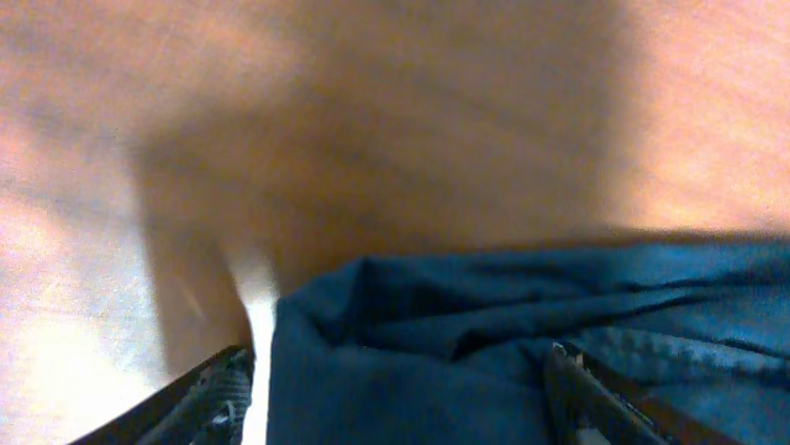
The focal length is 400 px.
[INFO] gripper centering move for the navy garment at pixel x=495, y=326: right by 2.6 centimetres / up by 0.2 centimetres
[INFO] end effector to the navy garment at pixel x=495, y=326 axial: 1.1 centimetres
